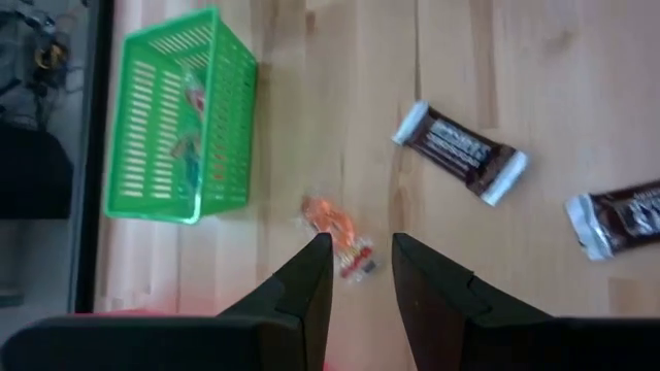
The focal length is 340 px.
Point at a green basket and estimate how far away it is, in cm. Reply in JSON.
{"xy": [166, 114], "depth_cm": 30.3}
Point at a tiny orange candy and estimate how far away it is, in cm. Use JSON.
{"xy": [339, 229], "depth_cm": 22.8}
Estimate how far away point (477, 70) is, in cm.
19.6
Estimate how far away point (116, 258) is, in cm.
35.1
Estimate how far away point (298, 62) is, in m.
0.259
